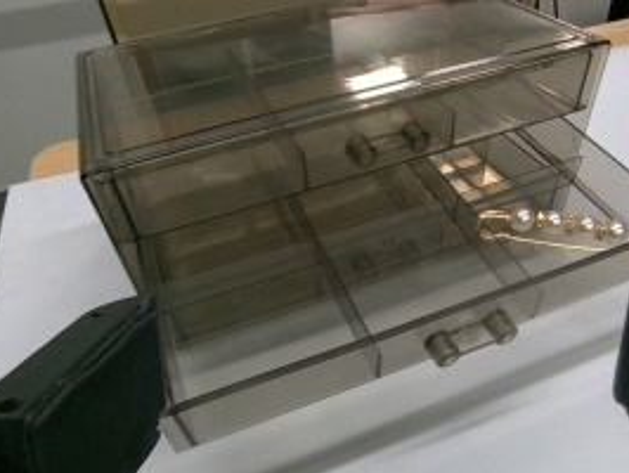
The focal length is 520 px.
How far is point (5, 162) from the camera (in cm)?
127.2
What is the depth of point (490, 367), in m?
0.237
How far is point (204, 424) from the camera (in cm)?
17.8
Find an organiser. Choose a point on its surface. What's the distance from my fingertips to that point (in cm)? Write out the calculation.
Where the fingertips would meet: pixel (380, 318), depth ≈ 11.4 cm
Organiser: pixel (365, 202), depth ≈ 23.6 cm
Forward = object depth − fingertip depth = 23.6 − 11.4 = 12.2 cm
Right of the fingertips ≈ 0.4 cm
Down from the fingertips ≈ -4.5 cm
Distance = √(forward² + right² + down²) = √(12.2² + 0.4² + (-4.5)²) = 13.0 cm
